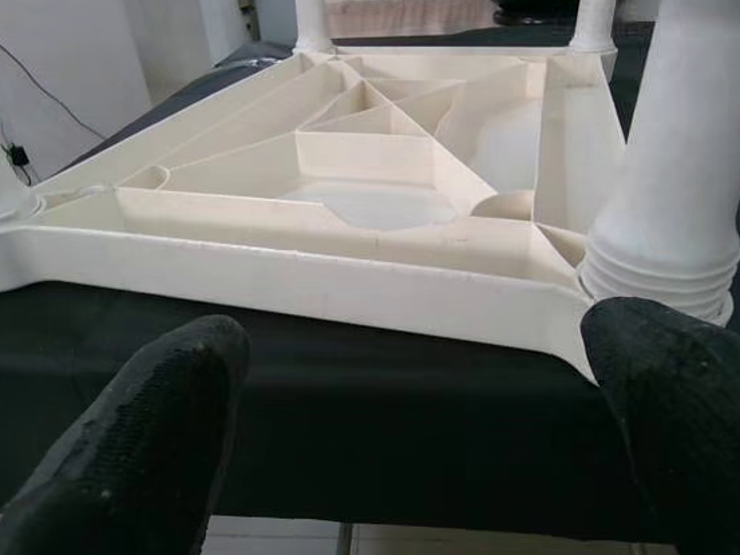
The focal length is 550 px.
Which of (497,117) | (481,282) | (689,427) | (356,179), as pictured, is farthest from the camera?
(497,117)

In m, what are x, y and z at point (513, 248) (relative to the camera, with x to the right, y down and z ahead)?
(0.072, -0.015, 0.272)

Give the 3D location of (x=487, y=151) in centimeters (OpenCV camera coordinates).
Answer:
(9.7, -10.4, 44.8)

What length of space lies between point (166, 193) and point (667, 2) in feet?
0.882

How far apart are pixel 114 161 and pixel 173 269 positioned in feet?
0.452

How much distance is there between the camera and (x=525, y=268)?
0.884 ft

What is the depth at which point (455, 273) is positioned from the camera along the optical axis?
240mm

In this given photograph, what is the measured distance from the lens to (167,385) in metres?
0.073

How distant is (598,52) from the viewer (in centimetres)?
58.5

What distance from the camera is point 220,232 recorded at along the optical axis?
31.8 cm

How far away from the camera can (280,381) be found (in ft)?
0.791

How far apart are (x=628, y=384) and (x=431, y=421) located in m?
0.161

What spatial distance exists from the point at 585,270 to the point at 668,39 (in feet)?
0.293

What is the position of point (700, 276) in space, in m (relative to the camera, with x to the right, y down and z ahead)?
(0.119, -0.001, 0.193)

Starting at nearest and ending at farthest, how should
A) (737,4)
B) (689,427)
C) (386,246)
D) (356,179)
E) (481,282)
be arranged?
(689,427) → (737,4) → (481,282) → (386,246) → (356,179)

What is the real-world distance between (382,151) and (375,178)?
0.065 feet

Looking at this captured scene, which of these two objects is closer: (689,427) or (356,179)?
(689,427)

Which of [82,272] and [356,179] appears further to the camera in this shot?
[356,179]

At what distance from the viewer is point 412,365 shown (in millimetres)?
244

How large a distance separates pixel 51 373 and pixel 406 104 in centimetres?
35.0

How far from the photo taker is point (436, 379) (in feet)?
0.774

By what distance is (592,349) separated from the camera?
0.321ft
